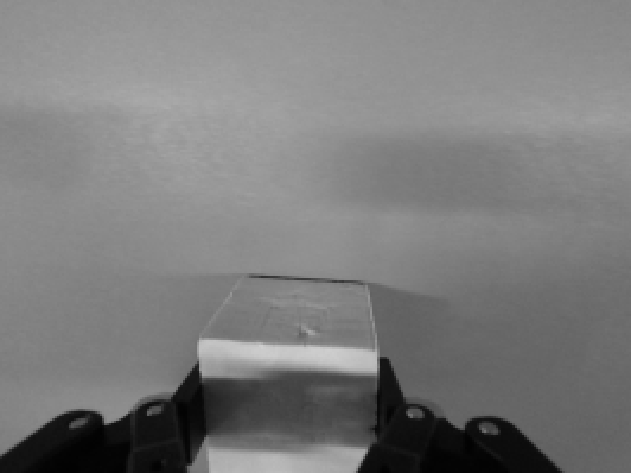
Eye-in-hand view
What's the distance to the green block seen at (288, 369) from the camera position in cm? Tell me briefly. The camera is 12.5 cm from the green block seen at (288, 369).
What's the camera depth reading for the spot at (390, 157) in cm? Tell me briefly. It's roughly 16.9 cm from the lens.
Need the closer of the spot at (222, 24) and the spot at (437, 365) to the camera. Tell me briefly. That would be the spot at (222, 24).
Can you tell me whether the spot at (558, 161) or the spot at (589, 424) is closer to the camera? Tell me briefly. It's the spot at (558, 161).
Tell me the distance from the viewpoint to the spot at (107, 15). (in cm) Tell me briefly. 16.6 cm or so.
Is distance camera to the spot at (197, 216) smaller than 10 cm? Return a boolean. false
